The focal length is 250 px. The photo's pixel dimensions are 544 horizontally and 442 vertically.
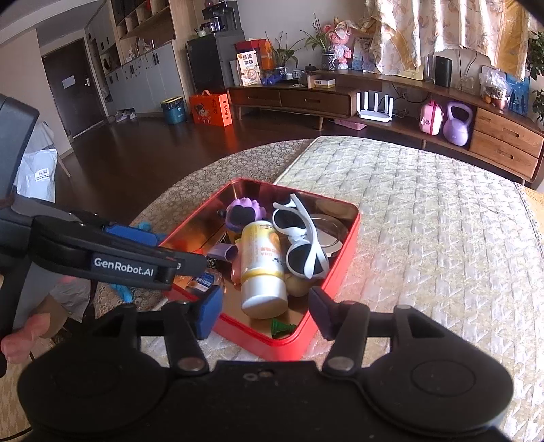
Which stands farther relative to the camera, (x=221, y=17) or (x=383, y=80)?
(x=221, y=17)

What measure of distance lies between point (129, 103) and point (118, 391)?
4.569 metres

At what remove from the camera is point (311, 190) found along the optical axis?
0.418 m

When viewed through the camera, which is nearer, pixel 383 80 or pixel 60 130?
pixel 383 80

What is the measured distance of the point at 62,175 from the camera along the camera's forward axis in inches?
90.78

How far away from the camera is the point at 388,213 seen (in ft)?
1.153

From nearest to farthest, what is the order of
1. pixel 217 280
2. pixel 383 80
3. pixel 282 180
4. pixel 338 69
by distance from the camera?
pixel 217 280
pixel 282 180
pixel 383 80
pixel 338 69

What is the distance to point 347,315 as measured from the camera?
82 mm

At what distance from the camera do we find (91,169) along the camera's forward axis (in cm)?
216.5

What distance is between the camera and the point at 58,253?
0.089 m

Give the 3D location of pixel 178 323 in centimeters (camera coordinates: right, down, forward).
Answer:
(-2.9, 3.0, 7.5)

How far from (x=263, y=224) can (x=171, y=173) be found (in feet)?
5.198

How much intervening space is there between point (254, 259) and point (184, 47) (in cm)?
289.2

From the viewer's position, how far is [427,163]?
17.62 inches

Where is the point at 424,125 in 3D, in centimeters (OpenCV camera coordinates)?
(98.5, -66.3, 125.7)

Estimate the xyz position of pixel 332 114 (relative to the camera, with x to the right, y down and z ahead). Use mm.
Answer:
(465, -839, 1629)

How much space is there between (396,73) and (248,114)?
145.8 centimetres

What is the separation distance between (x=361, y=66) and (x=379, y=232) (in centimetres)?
175.2

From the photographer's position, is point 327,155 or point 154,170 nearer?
point 327,155

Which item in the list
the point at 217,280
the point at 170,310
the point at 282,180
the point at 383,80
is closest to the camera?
the point at 170,310

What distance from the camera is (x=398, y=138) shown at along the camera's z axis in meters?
1.551

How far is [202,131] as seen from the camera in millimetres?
2195

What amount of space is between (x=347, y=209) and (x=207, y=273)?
0.581 feet
